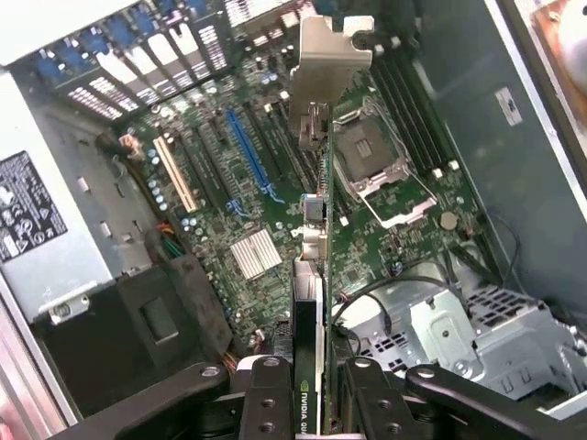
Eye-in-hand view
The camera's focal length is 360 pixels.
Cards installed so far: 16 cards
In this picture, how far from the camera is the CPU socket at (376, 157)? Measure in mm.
398
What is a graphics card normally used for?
It renders images and video for a computer's display and can speed up heavy calculations.
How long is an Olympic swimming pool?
50 metres
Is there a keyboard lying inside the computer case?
No, there is no keyboard in the case.
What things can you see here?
An open computer case with a green motherboard, a graphics card, cables, a blue slot and black gripper fingers.
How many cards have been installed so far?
16 cards
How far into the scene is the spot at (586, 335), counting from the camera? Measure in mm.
318
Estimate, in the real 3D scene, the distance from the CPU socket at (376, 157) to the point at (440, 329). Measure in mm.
189
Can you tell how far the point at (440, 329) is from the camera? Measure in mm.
324
